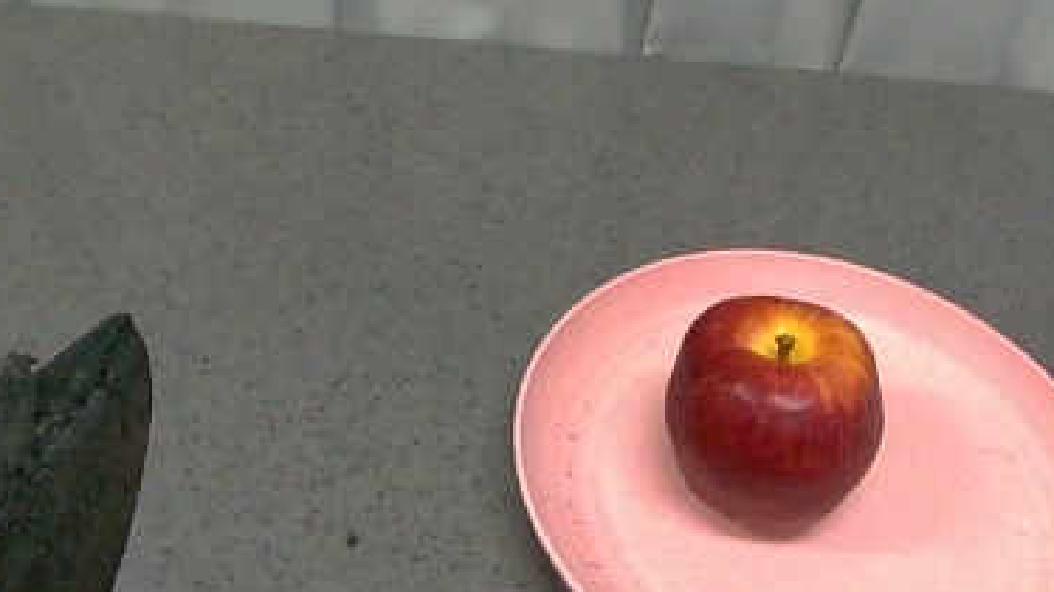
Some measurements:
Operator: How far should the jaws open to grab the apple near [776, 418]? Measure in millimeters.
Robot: About 75 mm across.
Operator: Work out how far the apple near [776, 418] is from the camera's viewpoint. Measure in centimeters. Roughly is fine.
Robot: 38 cm, roughly.
